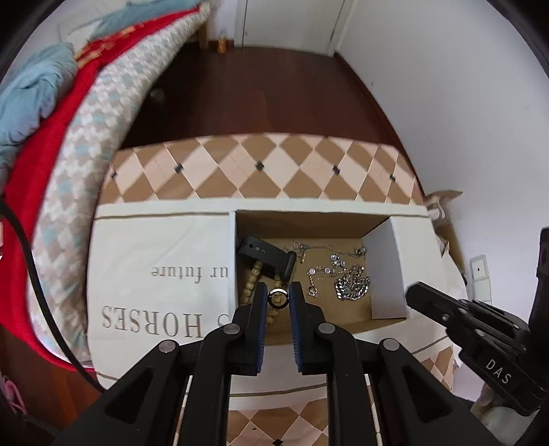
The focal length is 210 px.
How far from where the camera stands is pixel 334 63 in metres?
1.40

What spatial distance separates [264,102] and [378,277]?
1110 millimetres

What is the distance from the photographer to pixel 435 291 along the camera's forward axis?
11.7cm

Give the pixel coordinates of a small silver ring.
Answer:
(278, 297)

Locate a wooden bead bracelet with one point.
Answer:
[252,280]

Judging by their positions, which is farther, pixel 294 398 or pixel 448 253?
pixel 448 253

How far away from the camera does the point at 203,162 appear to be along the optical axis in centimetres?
28.5

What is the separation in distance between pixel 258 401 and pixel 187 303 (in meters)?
0.14

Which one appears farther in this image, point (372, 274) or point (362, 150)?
point (362, 150)

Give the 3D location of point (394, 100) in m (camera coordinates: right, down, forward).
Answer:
(0.713, -0.803, 0.938)

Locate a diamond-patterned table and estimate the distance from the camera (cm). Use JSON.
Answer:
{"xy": [261, 172], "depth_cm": 29.3}

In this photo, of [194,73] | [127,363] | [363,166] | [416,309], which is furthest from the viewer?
[194,73]

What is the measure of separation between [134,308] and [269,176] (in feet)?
0.83

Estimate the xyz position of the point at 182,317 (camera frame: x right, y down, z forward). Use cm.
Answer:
(-10.8, 9.7, 21.1)

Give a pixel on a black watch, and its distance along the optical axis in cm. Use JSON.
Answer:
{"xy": [268, 256], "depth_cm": 19.2}

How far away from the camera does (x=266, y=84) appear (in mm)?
1086

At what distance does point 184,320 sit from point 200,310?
0.02m

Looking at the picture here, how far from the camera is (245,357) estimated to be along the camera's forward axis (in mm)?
69

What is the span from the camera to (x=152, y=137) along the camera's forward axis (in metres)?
0.82

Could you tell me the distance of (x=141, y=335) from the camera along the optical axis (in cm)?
19.3

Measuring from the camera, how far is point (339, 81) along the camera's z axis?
1.25 metres

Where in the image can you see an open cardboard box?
(232, 261)
